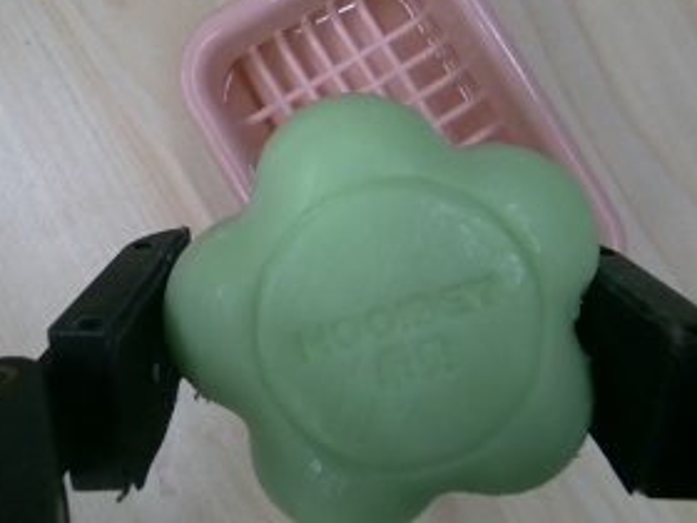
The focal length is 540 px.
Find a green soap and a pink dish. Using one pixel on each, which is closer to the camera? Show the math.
Green soap: at (372, 305), depth ≈ 6.7 cm
Pink dish: at (372, 21), depth ≈ 15.3 cm
Comparison: 6.7 < 15.3
Answer: green soap
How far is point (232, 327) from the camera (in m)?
0.070
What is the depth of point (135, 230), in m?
0.174
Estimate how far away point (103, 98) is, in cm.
17.4
